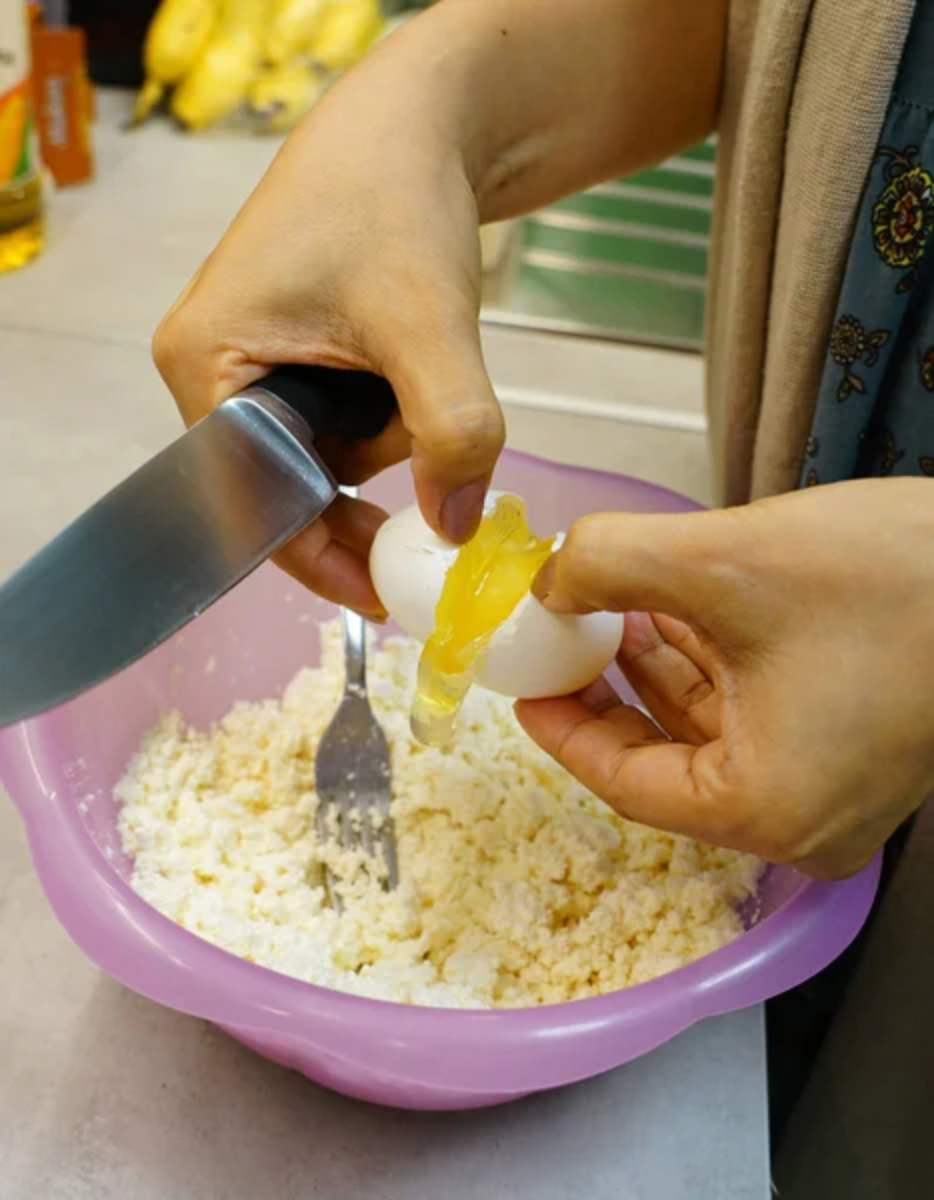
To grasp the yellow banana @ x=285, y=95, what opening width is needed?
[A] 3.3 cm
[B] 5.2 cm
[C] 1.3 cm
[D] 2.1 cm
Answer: A
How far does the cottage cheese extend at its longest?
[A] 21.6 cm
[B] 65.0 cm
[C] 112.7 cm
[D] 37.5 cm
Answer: A
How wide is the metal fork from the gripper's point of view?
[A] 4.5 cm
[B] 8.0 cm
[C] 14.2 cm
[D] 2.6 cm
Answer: D
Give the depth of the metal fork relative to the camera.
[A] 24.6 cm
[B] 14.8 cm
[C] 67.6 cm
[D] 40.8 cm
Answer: C
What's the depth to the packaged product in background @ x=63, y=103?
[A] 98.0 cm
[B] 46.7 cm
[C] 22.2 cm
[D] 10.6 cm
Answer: A
